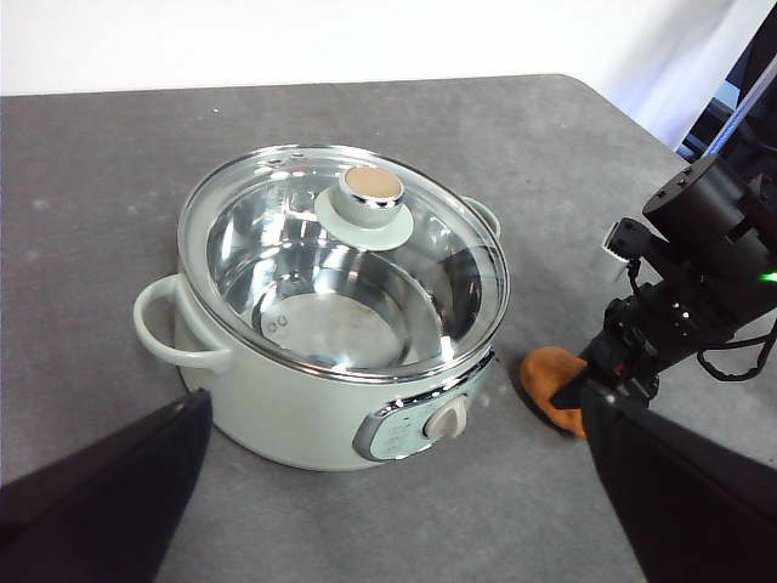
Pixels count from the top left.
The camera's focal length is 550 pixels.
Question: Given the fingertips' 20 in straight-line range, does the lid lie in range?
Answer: yes

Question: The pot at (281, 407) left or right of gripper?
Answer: left

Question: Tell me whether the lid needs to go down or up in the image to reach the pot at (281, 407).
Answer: down

